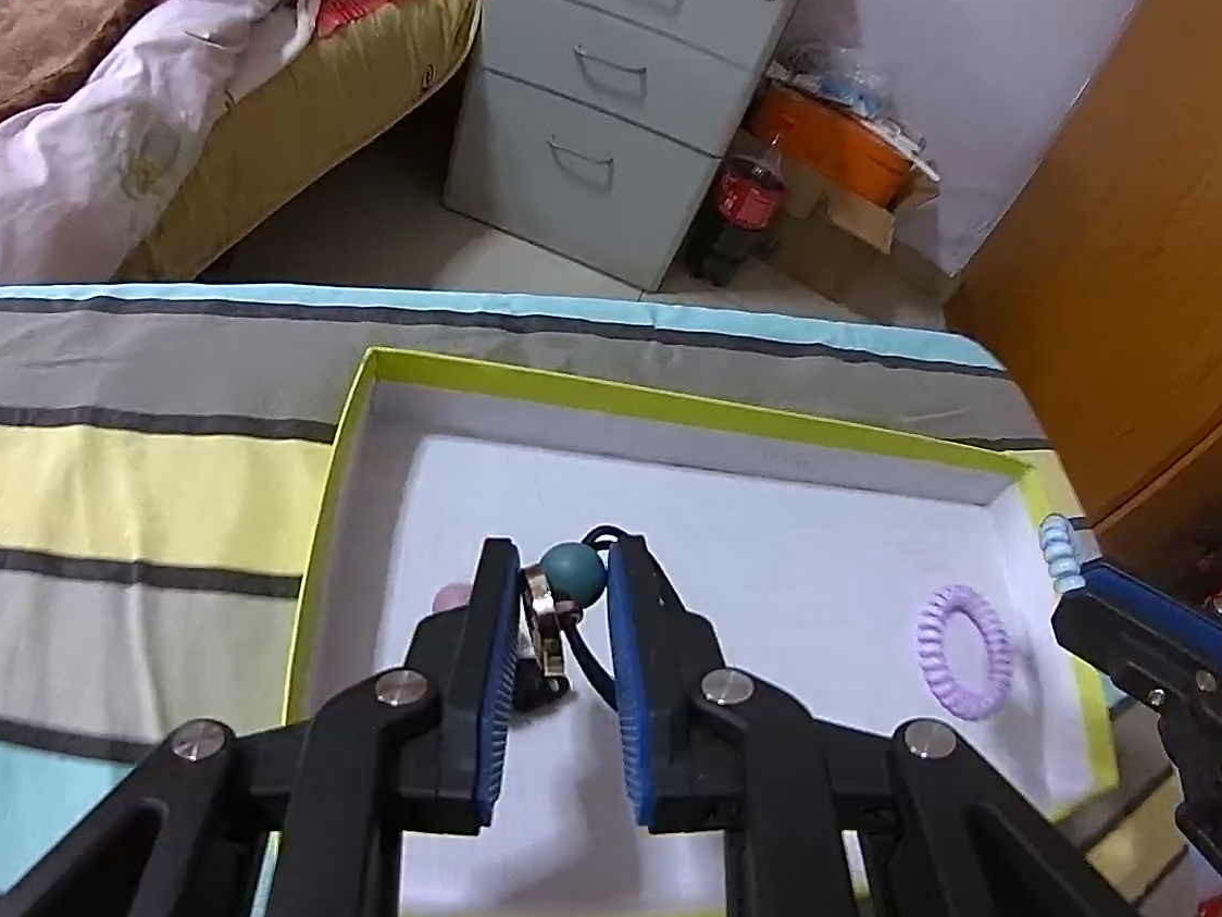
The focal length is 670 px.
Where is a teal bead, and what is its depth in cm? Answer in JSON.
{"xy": [572, 567], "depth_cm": 11.8}
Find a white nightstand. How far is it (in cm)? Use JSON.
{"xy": [638, 7], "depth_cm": 75.3}
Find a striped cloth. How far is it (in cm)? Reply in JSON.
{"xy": [47, 557], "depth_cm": 15.0}
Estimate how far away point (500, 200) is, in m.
1.039
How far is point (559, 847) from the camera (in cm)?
14.3
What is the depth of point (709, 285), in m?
1.128
